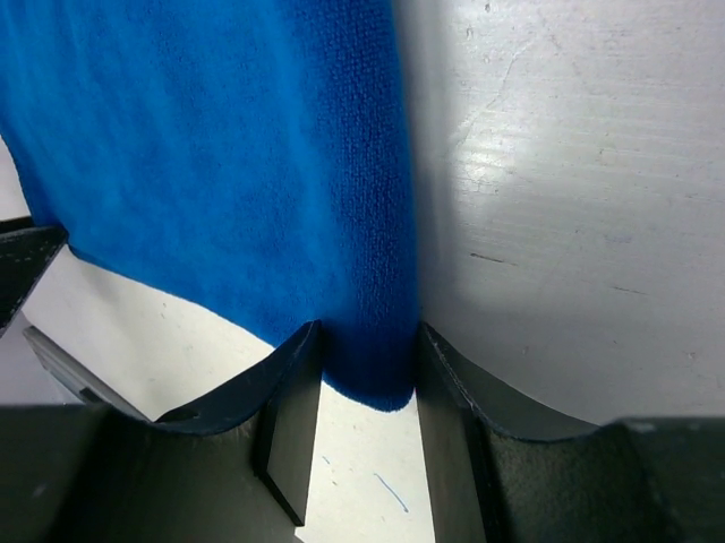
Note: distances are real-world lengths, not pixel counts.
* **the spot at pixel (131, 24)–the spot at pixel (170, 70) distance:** 2.3 cm
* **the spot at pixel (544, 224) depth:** 10.8 cm
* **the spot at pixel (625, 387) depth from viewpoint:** 11.4 cm
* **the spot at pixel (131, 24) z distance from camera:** 16.0 cm
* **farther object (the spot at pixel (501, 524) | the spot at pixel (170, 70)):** The spot at pixel (170, 70)
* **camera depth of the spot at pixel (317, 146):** 12.7 cm
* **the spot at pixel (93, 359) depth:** 49.0 cm
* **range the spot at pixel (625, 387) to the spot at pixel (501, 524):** 7.2 cm
